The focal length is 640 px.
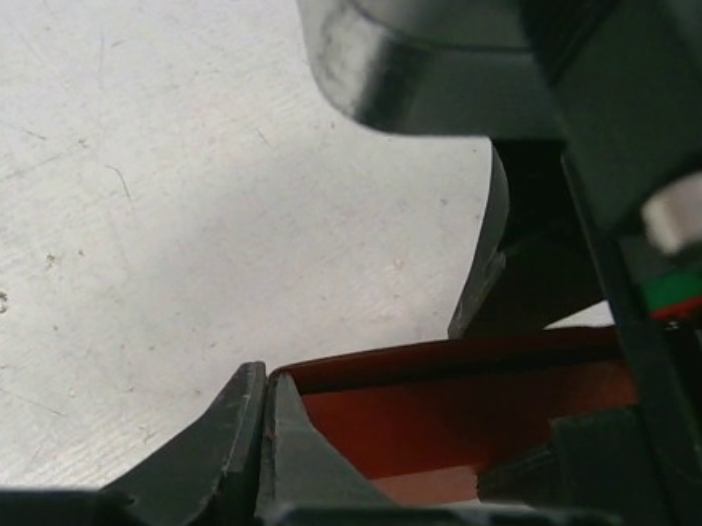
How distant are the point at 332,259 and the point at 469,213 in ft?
0.243

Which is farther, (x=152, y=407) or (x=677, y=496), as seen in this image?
(x=152, y=407)

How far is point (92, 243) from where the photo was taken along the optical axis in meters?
0.248

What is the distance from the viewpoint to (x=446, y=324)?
0.909 feet

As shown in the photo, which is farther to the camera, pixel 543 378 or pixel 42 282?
pixel 42 282

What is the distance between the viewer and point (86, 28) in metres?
0.295

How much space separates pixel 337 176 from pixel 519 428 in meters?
0.159

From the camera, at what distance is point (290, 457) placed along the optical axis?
0.088m

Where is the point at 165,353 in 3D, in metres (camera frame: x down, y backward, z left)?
(0.035, -0.236, 0.071)

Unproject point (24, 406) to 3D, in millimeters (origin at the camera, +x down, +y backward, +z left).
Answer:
(51, -213, 117)

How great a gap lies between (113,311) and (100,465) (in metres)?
0.059

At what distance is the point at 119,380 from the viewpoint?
22.7 centimetres

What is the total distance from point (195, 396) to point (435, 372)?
104mm

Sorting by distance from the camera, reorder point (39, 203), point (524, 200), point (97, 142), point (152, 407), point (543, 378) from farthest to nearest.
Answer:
point (97, 142) > point (39, 203) > point (152, 407) > point (543, 378) > point (524, 200)

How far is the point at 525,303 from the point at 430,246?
124 millimetres

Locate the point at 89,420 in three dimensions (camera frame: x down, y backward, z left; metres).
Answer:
(0.057, -0.217, 0.094)

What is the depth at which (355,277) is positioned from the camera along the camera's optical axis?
275 mm

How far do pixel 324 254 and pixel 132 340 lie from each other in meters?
0.089

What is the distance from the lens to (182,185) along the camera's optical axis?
0.271 meters

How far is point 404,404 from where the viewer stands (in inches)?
6.51

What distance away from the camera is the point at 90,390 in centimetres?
22.2

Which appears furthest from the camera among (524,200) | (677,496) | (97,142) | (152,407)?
(97,142)

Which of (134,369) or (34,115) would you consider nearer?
(134,369)
